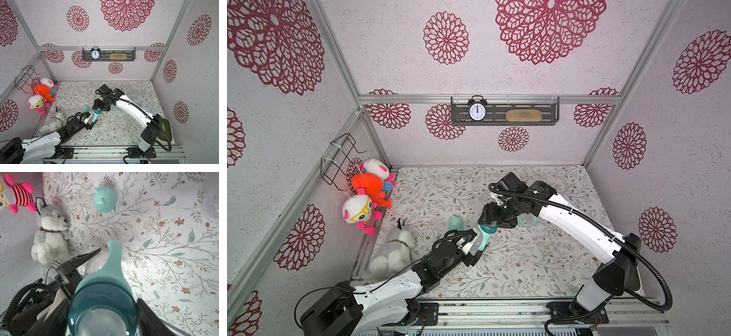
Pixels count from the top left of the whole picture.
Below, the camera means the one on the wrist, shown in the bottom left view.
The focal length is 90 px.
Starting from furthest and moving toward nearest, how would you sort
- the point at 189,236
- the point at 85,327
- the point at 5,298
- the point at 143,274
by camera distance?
the point at 5,298, the point at 143,274, the point at 189,236, the point at 85,327

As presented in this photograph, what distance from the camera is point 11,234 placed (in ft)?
1.41

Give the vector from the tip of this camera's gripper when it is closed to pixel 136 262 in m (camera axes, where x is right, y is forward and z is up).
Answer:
(0.092, 0.206, 0.025)

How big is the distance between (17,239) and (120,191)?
56.9 centimetres

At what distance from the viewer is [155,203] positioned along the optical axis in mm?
241

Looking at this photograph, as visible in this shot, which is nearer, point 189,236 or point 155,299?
point 189,236

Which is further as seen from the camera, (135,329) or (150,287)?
(150,287)

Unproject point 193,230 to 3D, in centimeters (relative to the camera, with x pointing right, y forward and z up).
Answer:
(19.0, 22.3, 5.1)

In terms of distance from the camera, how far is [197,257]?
0.23 meters

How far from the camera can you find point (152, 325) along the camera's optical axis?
0.234 feet

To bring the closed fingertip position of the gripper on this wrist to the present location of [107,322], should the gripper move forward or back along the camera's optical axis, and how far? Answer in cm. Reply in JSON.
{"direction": "back", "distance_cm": 1.8}

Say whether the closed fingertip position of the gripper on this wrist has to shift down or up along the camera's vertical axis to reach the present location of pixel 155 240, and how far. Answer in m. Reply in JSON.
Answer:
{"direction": "up", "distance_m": 0.085}

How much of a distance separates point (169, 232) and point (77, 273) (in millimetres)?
242

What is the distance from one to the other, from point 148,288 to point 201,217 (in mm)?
213

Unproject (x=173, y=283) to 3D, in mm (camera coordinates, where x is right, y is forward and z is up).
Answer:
(176, 269, -75)

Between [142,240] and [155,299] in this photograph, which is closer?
[142,240]

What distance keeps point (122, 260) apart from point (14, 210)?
478 millimetres

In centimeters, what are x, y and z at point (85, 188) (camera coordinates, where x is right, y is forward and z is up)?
(-8.4, 31.7, 21.8)

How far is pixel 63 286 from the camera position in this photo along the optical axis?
6.70 inches

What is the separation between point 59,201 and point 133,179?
320mm

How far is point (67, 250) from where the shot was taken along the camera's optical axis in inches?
16.29

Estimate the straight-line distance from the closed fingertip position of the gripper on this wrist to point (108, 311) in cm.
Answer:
1.7

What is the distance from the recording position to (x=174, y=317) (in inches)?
11.52

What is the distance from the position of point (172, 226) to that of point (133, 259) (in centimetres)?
12.9

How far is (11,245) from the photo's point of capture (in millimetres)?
442

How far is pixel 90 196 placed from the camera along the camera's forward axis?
12.44 inches

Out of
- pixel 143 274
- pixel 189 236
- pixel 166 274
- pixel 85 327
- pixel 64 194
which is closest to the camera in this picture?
pixel 85 327
